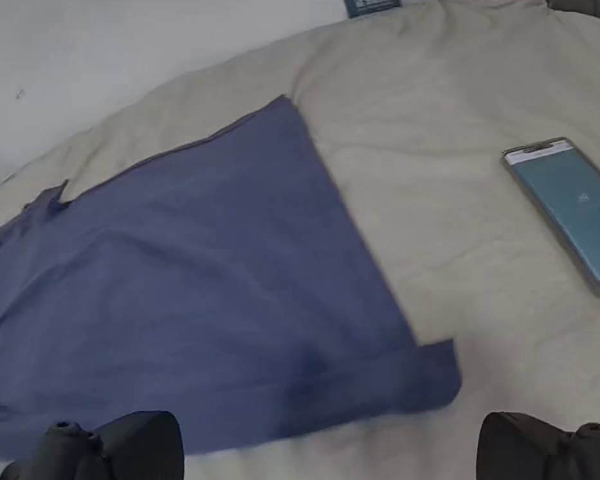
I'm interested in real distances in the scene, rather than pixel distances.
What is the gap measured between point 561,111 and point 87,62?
134.2 cm

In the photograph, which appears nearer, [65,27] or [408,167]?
[408,167]

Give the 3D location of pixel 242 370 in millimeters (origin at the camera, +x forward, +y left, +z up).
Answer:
(236, 40, -88)

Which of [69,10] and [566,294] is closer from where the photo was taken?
[566,294]

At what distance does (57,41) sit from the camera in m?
0.974

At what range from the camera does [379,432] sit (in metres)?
0.183

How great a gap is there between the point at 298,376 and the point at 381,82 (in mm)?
423

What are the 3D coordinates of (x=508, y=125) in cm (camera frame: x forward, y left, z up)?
(33.1, -21.7, 12.3)

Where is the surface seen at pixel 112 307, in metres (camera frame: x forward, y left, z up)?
(0.332, 0.188, -0.066)

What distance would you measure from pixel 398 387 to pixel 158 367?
0.182 meters

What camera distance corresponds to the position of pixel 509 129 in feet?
1.070

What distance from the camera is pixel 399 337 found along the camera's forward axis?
0.219 m

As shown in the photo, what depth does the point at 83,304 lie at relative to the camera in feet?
1.158

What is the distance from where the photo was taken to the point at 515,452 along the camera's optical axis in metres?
0.075

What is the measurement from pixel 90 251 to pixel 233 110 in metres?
0.336

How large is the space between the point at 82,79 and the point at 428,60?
3.836 ft

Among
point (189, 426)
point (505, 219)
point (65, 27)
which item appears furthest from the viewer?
point (65, 27)

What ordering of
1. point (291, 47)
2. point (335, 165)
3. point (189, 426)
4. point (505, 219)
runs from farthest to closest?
point (291, 47), point (335, 165), point (505, 219), point (189, 426)

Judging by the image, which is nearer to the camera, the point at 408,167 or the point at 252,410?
the point at 252,410

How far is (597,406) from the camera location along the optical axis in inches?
5.63

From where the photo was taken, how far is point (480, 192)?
0.286m

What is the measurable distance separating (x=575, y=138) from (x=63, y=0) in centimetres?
141.2

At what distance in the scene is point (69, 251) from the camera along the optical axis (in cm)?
44.3
